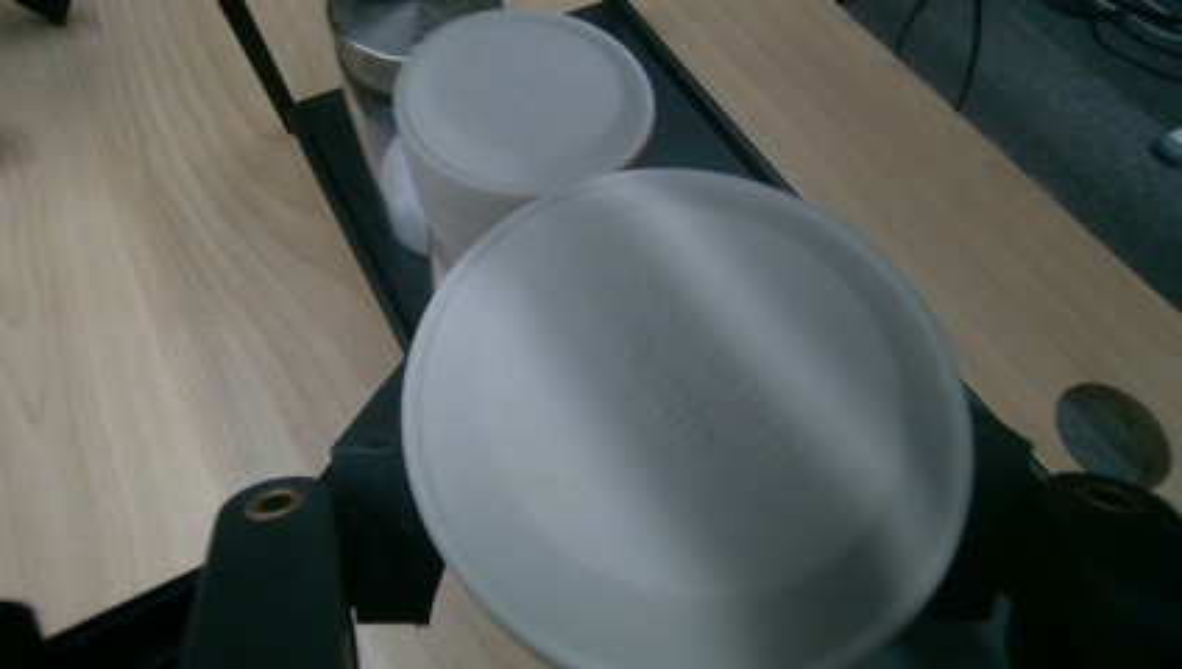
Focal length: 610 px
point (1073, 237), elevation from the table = 0.0 cm
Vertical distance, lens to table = 23.8 cm
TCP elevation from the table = 13.4 cm
